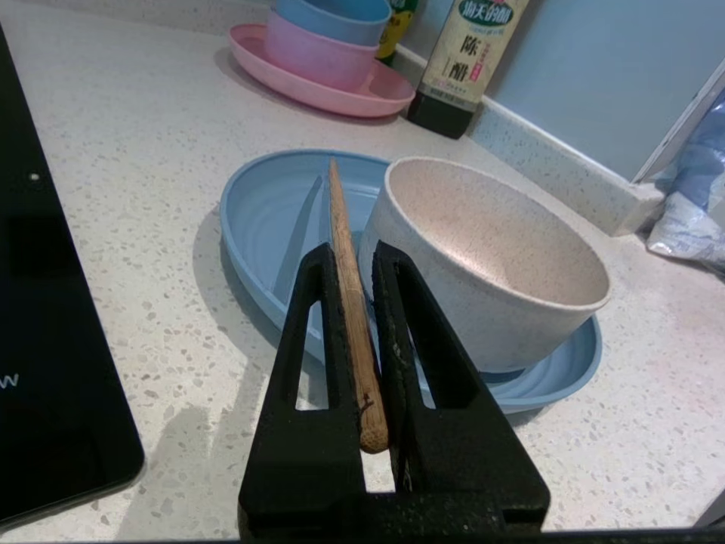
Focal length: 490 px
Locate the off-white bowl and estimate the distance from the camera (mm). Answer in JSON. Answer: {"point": [488, 257], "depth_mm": 298}
